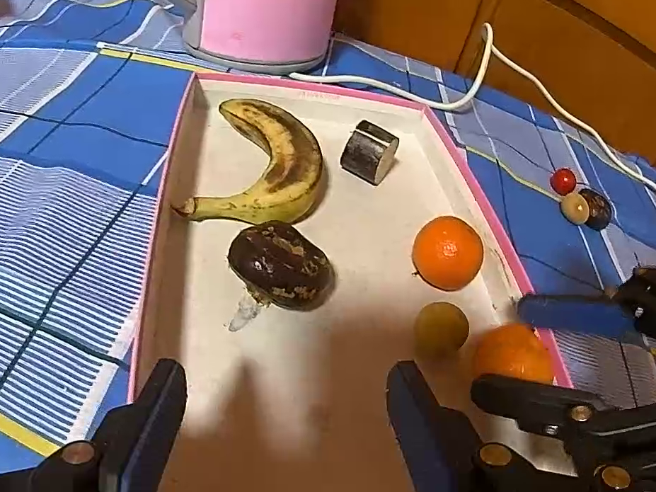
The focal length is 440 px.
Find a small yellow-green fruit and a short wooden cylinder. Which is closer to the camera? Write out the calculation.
Small yellow-green fruit: pixel (441, 330), depth ≈ 18.9 cm
Short wooden cylinder: pixel (370, 151), depth ≈ 26.3 cm
Depths: 18.9 < 26.3
Closer: small yellow-green fruit
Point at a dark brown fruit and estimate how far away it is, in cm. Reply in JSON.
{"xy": [282, 266], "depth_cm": 18.1}
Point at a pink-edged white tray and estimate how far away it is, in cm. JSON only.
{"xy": [175, 199], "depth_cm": 22.7}
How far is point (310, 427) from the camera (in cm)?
16.7
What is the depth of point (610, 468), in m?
0.063
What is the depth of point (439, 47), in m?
0.497
